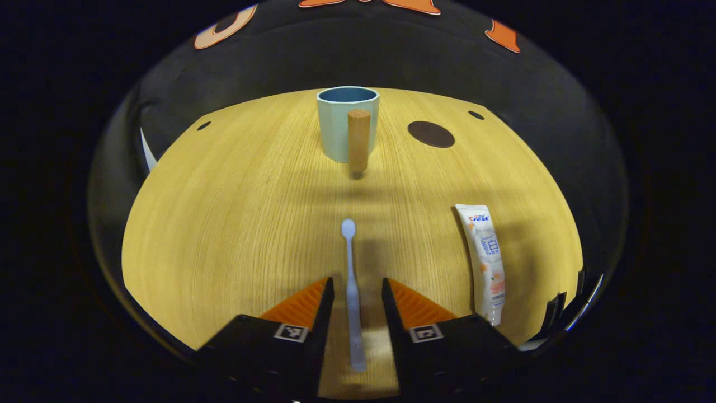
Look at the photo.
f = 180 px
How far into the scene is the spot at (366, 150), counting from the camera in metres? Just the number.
0.190

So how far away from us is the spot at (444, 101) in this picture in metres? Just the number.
0.450

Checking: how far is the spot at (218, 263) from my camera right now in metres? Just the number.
0.161

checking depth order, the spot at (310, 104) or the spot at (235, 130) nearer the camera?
spot at (235, 130)

